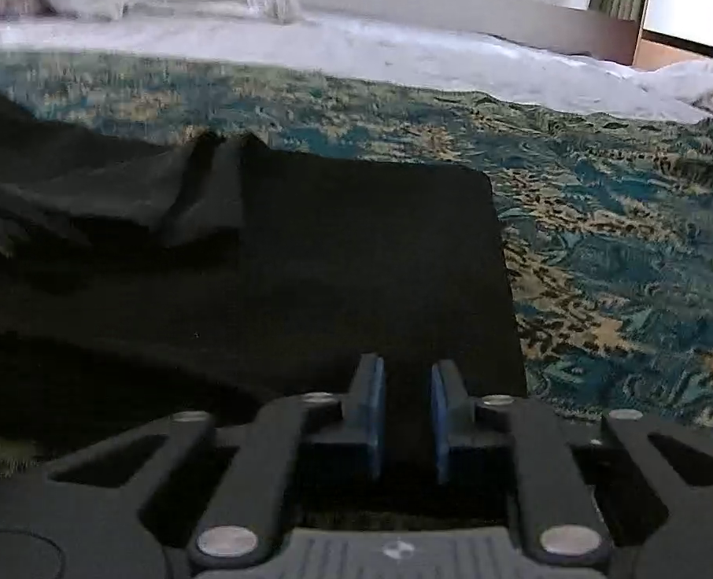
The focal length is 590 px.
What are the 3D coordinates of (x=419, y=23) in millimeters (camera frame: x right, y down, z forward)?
(183, -810, 1663)

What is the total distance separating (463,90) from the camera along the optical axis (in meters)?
0.708

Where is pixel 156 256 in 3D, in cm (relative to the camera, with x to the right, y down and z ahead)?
(-7.0, -1.1, 19.8)

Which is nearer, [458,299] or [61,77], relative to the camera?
[458,299]

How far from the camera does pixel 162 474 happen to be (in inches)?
2.85

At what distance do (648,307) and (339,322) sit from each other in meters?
0.154

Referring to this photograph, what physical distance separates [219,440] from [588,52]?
6.429ft

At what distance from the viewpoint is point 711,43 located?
1161 mm

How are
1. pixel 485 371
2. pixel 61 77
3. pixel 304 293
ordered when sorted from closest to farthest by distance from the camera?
1. pixel 485 371
2. pixel 304 293
3. pixel 61 77

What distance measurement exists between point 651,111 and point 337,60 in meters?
0.470

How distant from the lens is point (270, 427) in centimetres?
8.7

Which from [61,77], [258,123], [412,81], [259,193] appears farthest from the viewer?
[412,81]

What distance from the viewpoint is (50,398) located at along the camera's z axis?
0.446 ft

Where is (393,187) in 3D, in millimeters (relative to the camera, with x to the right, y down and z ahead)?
(16, -45, 260)

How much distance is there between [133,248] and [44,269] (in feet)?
0.110

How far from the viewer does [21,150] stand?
298mm

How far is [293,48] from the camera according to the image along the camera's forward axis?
86.6 cm

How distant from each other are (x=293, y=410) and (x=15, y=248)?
5.85 inches

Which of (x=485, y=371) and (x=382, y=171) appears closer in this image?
(x=485, y=371)

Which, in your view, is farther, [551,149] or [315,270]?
[551,149]

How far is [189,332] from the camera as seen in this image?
0.170m

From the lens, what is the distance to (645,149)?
0.544m

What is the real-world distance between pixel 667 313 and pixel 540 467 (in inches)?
8.16
